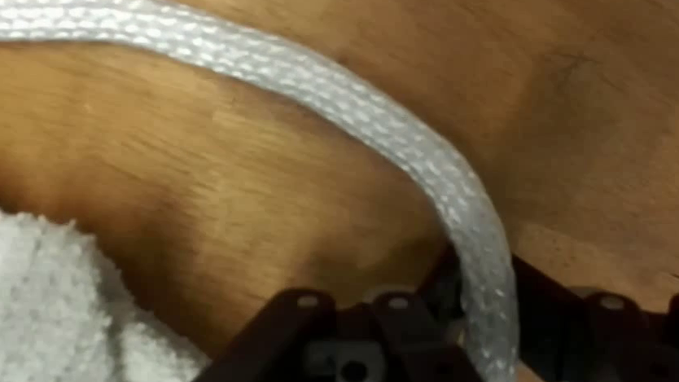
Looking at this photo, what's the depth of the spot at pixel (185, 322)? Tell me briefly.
From the viewpoint of this photo, the spot at pixel (185, 322) is 17.1 cm away.

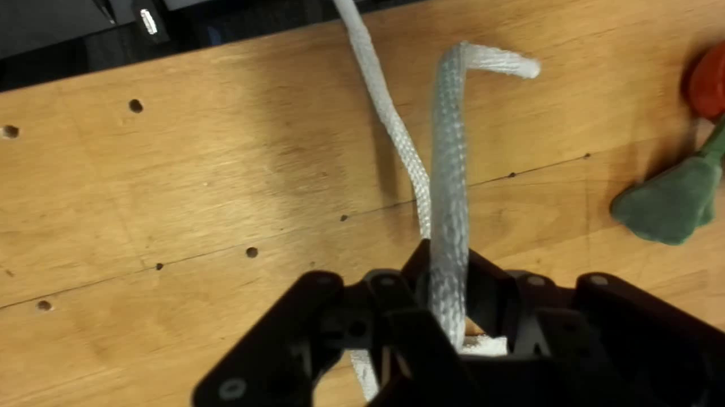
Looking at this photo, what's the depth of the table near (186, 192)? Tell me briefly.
From the viewpoint of this photo, the table near (186, 192) is 30.9 cm away.

